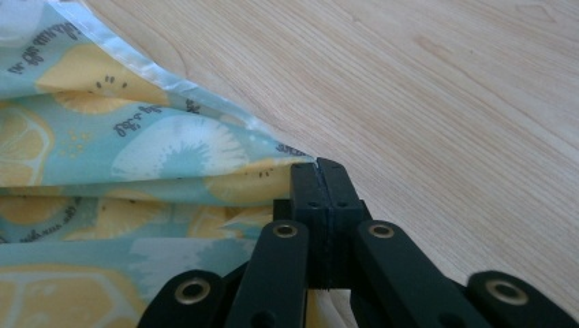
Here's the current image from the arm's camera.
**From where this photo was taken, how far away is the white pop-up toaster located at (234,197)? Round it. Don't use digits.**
no white pop-up toaster in this image

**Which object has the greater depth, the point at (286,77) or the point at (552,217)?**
the point at (286,77)

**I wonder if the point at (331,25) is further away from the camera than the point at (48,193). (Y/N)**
Y

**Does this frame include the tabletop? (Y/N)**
Y

